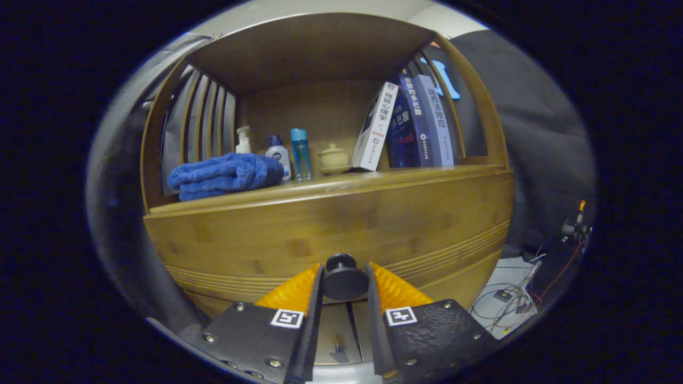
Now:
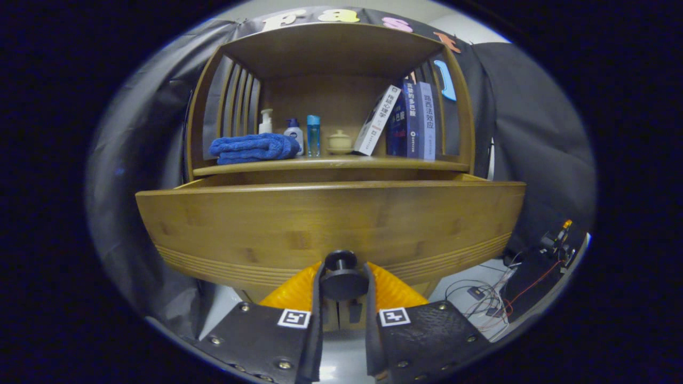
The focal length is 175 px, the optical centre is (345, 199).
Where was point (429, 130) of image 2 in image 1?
[442, 130]
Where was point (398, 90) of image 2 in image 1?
[395, 87]
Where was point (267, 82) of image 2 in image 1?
[243, 97]
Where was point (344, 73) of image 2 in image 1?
[328, 79]
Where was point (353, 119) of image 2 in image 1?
[347, 130]
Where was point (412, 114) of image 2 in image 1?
[417, 113]
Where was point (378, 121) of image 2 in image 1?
[379, 126]
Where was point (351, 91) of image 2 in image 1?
[338, 98]
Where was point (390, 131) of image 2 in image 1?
[393, 138]
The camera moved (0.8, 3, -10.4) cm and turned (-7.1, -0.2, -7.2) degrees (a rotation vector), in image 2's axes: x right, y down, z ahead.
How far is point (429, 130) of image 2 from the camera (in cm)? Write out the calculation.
Same point in image 1: (442, 130)
Lens distortion: too large to triangulate
Depth by eye ≈ 37.2 cm
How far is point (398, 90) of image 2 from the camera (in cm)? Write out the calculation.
Same point in image 1: (395, 87)
Lens distortion: too large to triangulate
Depth by eye ≈ 37.9 cm
